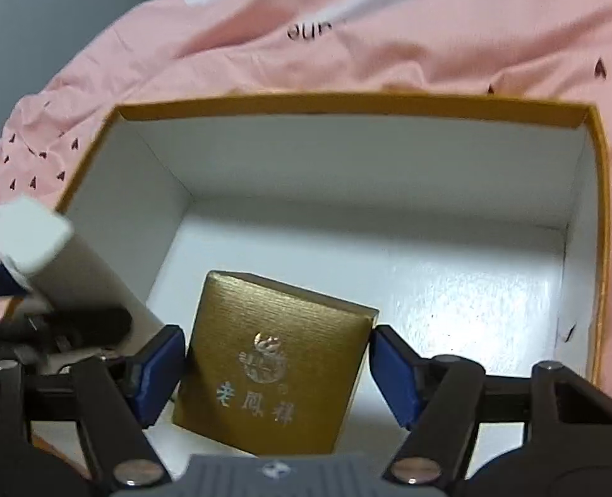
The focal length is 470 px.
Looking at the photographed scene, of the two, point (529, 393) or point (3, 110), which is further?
point (3, 110)

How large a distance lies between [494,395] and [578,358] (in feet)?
0.354

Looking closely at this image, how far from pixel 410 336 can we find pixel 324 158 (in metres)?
0.120

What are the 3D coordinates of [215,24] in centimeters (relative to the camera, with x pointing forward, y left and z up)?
(48.5, 10.0, 25.2)

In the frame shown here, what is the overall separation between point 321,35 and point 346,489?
473 mm

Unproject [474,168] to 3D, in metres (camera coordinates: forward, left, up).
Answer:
(0.246, -0.093, 0.043)

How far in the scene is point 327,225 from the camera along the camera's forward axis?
0.336m

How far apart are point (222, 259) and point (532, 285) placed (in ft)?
0.727

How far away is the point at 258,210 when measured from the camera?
363 mm

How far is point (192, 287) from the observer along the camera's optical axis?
0.352 m

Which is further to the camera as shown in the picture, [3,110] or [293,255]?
[3,110]

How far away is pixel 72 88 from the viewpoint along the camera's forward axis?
56.3cm

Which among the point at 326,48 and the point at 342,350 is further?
the point at 326,48

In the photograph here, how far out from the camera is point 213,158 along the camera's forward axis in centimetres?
32.4

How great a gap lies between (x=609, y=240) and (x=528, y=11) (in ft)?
0.887

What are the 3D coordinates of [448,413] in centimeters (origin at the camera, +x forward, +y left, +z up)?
(7.6, -2.5, -2.9)

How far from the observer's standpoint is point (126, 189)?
0.327 m

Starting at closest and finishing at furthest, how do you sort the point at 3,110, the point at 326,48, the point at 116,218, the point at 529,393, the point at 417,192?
the point at 529,393 → the point at 417,192 → the point at 116,218 → the point at 326,48 → the point at 3,110

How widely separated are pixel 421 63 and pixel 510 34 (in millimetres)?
79

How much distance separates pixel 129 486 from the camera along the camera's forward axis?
5.4cm

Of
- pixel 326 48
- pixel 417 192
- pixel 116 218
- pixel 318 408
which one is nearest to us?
pixel 318 408

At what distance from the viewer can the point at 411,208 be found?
1.019ft

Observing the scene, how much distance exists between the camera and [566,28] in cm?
31.1
